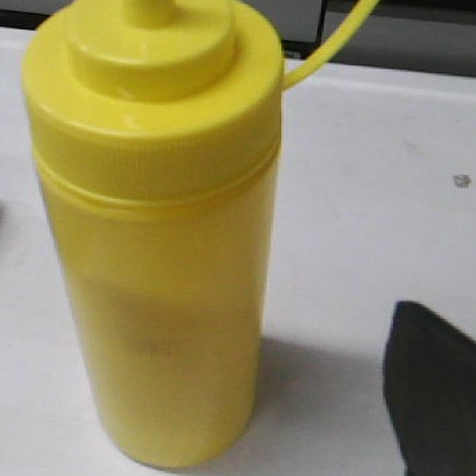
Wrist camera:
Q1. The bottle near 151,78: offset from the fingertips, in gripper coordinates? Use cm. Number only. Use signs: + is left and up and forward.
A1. [+0.7, +4.3, +3.1]

